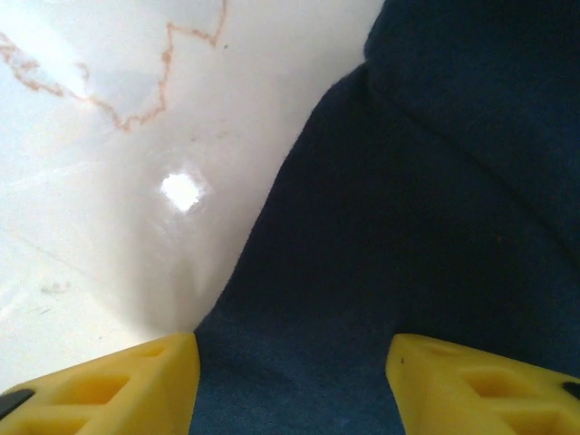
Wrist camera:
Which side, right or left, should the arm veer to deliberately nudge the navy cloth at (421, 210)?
right

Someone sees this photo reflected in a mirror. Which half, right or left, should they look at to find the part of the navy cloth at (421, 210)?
left

